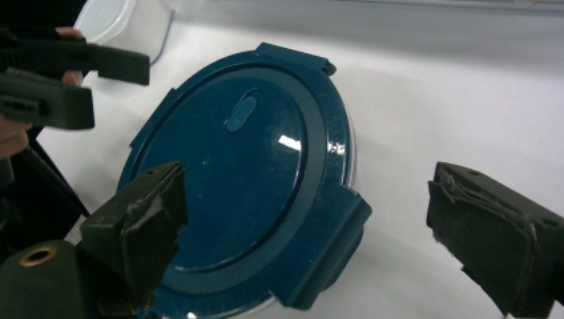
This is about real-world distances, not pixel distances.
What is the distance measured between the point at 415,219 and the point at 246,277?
0.328ft

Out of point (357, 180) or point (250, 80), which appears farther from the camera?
point (357, 180)

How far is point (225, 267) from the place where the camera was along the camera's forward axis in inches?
4.73

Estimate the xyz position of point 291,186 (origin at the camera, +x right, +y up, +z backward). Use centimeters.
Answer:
(0.4, -1.1, -12.0)

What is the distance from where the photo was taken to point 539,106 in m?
0.154

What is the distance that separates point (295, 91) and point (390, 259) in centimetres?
10.4

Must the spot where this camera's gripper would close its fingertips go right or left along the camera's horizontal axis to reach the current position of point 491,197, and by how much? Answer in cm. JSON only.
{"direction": "right", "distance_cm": 4.2}

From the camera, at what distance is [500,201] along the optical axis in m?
0.067

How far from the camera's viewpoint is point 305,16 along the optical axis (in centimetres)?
27.0

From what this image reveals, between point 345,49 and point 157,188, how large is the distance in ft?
0.658

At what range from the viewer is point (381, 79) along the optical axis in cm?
20.6

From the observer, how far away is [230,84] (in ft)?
0.545

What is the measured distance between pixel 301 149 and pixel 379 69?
0.121m

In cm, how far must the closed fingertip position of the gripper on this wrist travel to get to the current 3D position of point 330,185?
1.1

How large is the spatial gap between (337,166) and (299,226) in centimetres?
2.8

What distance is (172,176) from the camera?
0.278 feet

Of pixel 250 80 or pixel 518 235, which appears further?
pixel 250 80

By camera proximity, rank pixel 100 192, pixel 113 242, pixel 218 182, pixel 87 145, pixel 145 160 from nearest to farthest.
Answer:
pixel 113 242
pixel 218 182
pixel 145 160
pixel 100 192
pixel 87 145

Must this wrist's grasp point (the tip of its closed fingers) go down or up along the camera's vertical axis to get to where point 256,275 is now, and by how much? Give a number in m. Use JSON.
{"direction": "down", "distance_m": 0.039}

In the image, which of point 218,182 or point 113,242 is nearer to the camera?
point 113,242

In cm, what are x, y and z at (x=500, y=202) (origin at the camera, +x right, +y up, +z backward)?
(5.1, -1.0, -6.7)

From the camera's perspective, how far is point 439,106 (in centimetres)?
17.9

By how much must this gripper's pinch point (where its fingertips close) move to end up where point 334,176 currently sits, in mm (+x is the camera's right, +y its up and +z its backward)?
(12, 0, -3)

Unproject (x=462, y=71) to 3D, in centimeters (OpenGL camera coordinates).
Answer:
(11.4, 5.6, -18.1)

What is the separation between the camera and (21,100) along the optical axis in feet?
0.449

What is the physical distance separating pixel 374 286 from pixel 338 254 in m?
0.063

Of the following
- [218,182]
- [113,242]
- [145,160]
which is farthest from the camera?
[145,160]
